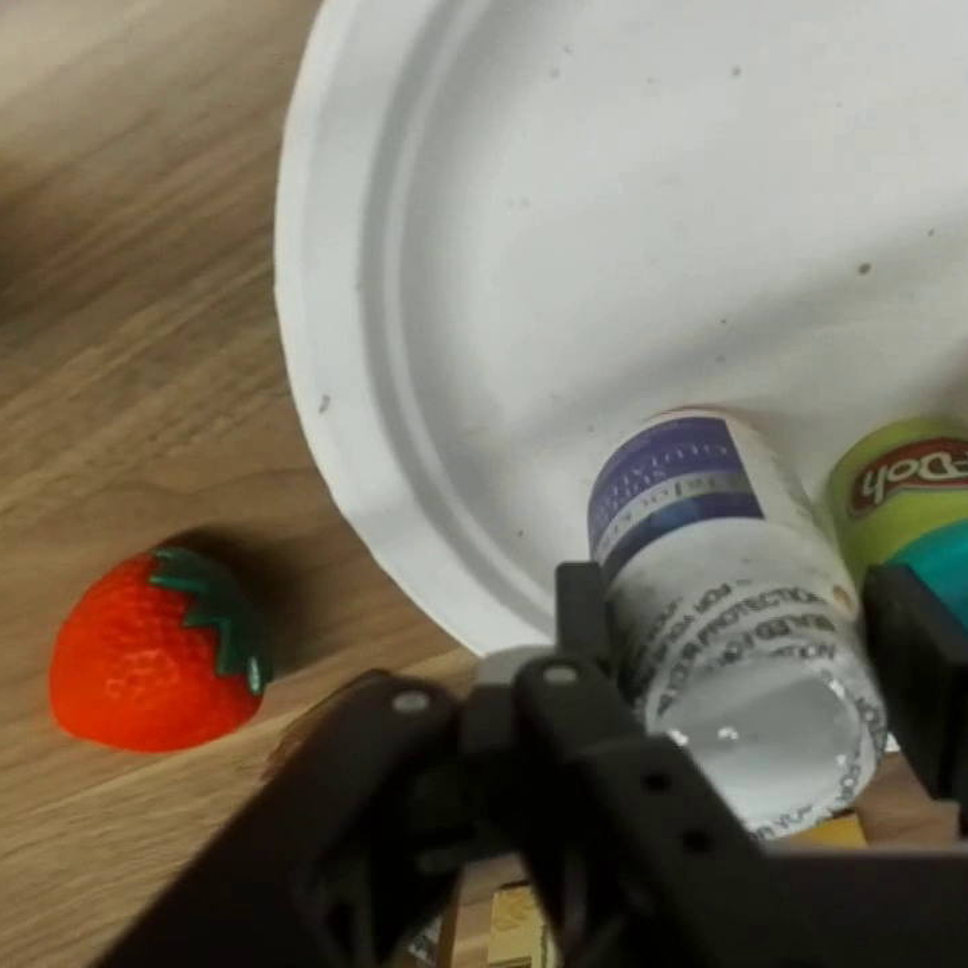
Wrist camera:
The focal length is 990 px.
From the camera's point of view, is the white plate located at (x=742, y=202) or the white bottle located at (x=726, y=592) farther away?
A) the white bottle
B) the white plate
B) the white plate
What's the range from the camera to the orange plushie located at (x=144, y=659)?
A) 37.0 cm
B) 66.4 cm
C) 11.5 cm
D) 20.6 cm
D) 20.6 cm
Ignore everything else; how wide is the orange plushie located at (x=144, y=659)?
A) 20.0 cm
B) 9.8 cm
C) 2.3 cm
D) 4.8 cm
D) 4.8 cm
